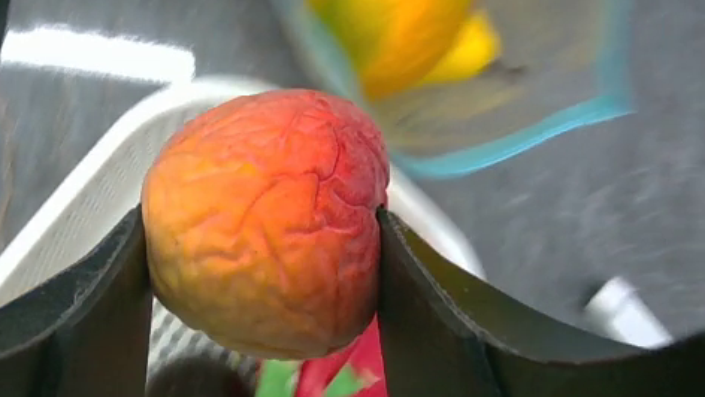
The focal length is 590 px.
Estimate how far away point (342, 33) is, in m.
0.249
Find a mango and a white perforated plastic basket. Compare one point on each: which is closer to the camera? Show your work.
Mango: pixel (260, 199), depth ≈ 11.4 cm
White perforated plastic basket: pixel (94, 196), depth ≈ 31.5 cm
Compare the depths: 11.4 < 31.5
Answer: mango
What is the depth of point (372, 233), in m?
0.126
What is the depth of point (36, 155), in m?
0.364
